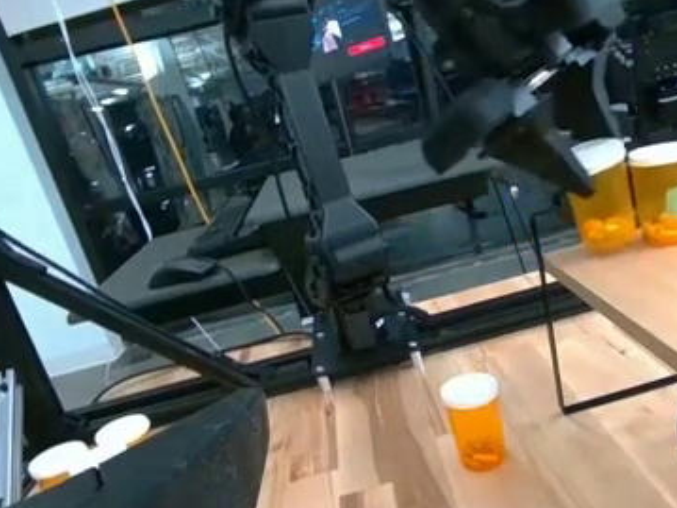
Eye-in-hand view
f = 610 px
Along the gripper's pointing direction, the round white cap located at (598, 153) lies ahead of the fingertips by 34cm.
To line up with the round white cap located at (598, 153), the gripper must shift right.
